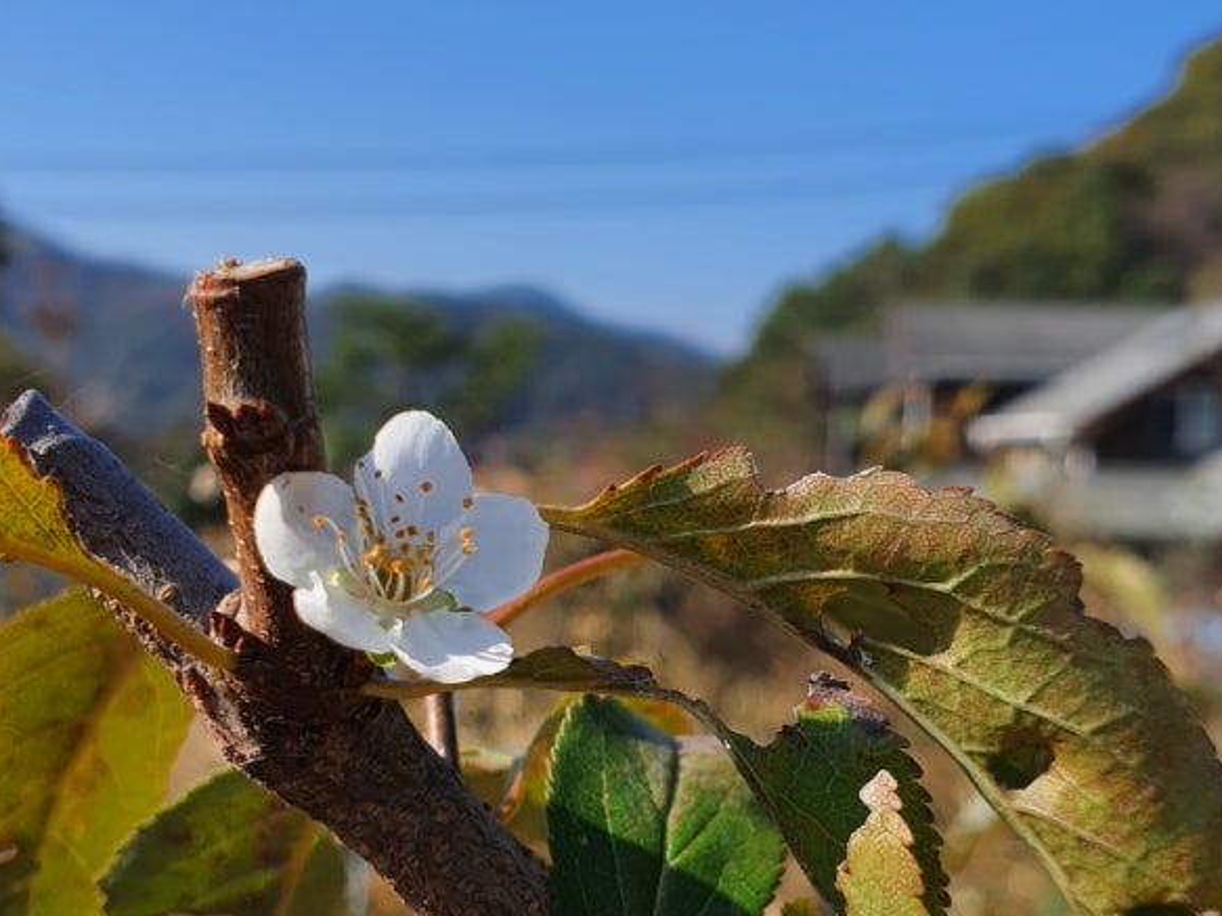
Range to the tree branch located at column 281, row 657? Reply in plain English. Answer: The tree branch located at column 281, row 657 appears at a camera distance of 18.5 centimeters.
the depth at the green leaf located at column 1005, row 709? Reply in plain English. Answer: The distance from the camera to the green leaf located at column 1005, row 709 is 18.4 centimeters.
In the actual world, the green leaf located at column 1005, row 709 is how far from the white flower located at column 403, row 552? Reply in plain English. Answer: Straight-line distance, the green leaf located at column 1005, row 709 to the white flower located at column 403, row 552: 5.3 centimeters.
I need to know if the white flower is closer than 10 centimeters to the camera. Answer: No.
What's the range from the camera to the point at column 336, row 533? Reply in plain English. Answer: The camera sees the point at column 336, row 533 at a depth of 18.5 centimeters.
